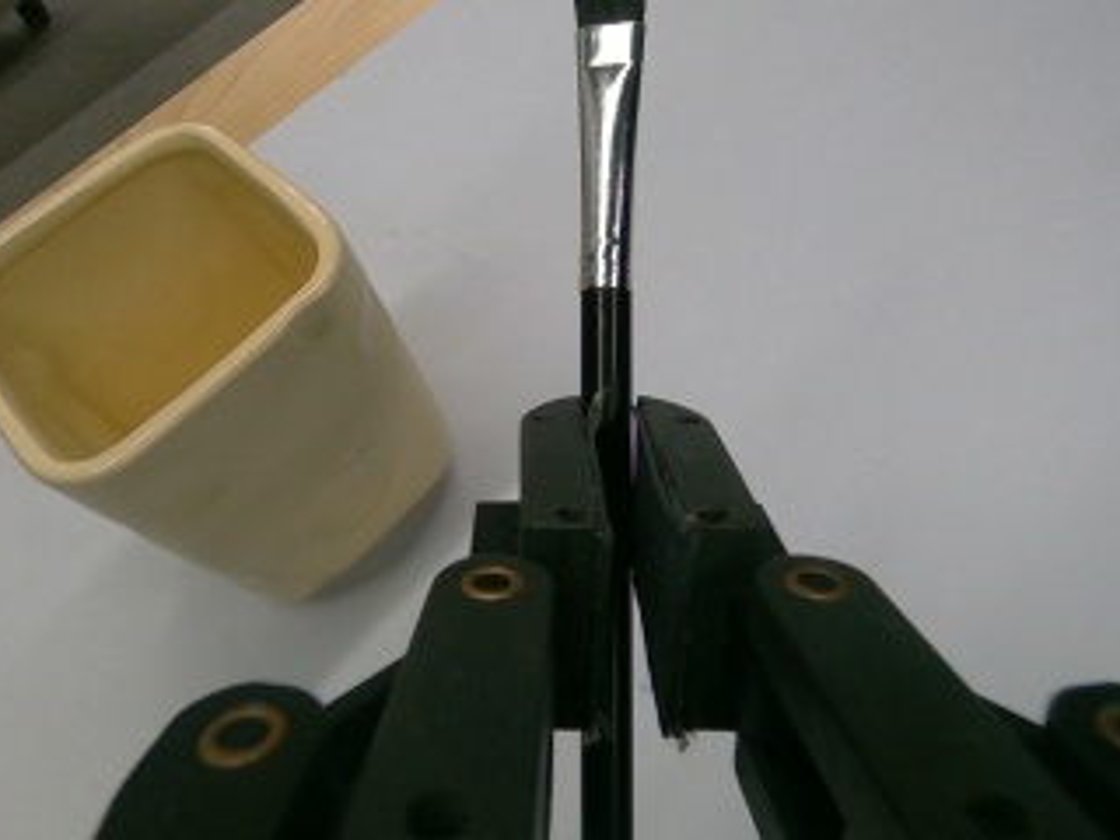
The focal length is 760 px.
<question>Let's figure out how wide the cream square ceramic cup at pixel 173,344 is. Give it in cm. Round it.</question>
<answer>8</answer>
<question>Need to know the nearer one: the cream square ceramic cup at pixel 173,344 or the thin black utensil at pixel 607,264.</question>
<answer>thin black utensil</answer>
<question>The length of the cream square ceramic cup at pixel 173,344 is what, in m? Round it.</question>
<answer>0.13</answer>
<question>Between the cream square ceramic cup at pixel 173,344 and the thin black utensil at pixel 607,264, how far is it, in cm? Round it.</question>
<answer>18</answer>
